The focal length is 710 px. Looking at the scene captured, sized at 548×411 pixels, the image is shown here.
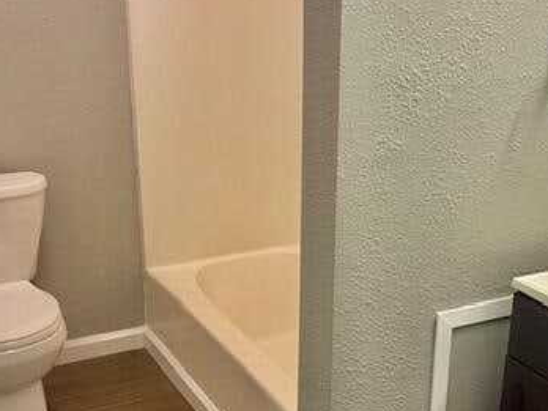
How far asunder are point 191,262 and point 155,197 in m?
0.30

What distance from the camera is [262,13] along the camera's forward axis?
9.01ft

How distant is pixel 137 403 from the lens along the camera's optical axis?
2.54m

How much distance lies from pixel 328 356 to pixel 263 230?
168cm

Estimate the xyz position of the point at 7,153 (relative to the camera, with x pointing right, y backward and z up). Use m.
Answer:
(-0.92, -2.56, 0.18)

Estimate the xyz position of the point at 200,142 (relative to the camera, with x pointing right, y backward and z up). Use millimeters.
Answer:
(-282, -2815, 243)

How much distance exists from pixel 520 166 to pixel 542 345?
369 mm

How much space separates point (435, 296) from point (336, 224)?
0.31m

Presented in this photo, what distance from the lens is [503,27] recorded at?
1341mm

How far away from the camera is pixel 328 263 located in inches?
51.7

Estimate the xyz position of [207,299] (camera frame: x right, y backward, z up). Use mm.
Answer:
(-241, -2593, -343)

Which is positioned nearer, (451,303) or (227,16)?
(451,303)

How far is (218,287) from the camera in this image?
2.86 m

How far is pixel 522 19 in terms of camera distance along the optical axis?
136 centimetres

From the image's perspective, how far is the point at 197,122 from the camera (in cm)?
279

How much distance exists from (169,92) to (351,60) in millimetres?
1621

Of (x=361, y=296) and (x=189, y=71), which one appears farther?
(x=189, y=71)

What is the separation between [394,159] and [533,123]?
35 centimetres

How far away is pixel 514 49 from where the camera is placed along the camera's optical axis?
1.37 m

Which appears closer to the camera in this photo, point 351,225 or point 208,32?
point 351,225

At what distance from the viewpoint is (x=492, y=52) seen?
1.34 m
